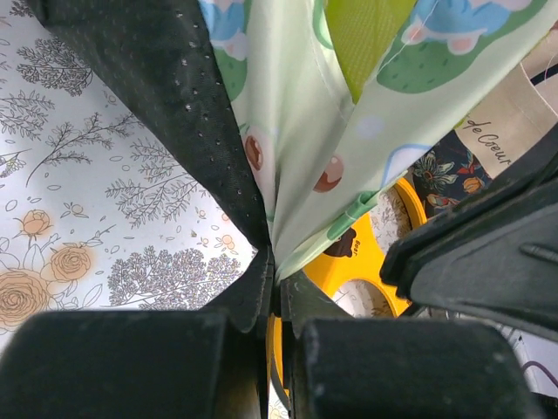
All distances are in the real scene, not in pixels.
### Could you work out the distance between the point at [258, 309] and the point at [438, 257]?
50 mm or so.

### Depth reading at the point at [167, 241]?
I'd estimate 315 mm.

### Estimate the distance from the camera to the point at [221, 251].
About 347 mm.

### Need to know how much deeper the point at [229, 83] is than the point at [438, 257].
51 mm behind.

### Okay, the point at [531, 101] versus the point at [403, 104]: which one's closer to the camera?
I'd say the point at [403, 104].

### i need the depth for the point at [258, 309]
Close to 81 mm.

### Please compute the straight-line distance between the point at [167, 241] and the point at [221, 251].
Somewhere around 56 mm.

